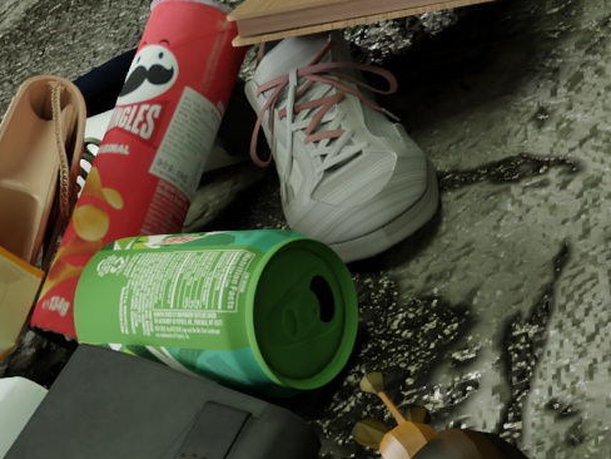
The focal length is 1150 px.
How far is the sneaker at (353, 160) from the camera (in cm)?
69.1
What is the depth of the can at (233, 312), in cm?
60.6
